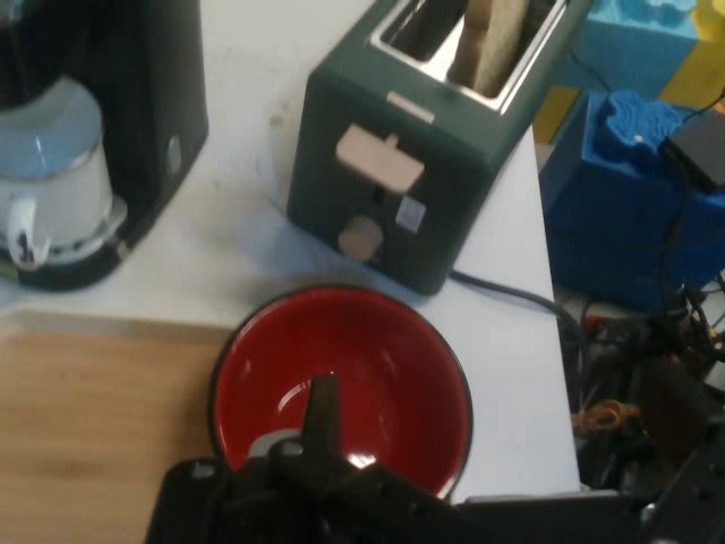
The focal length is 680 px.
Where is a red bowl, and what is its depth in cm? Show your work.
Position in the image: (406, 416)
Opposite edges: (215, 368), (470, 402)
Apparent size = √((470 - 215)² + (402 - 368)²) = 257 px
Actual size ≈ 15.1 cm
Depth = focal length · actual size / apparent size = 680 · 15.1 / 257 = 40.0 cm
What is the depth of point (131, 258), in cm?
48.9
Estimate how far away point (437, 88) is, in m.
0.411
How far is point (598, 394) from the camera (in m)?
0.832
